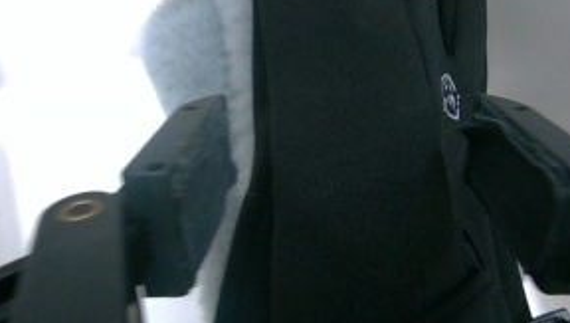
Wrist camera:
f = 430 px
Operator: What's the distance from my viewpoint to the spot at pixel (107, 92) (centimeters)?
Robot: Its depth is about 20.0 cm.
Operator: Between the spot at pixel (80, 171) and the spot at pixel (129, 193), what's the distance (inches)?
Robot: ~5.1 in
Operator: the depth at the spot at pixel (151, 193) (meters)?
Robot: Roughly 0.078 m.
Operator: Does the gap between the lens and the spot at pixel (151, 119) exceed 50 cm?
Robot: no
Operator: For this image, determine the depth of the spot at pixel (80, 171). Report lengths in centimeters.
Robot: 19.3 cm or so.
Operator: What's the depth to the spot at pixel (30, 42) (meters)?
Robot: 0.201 m, roughly.
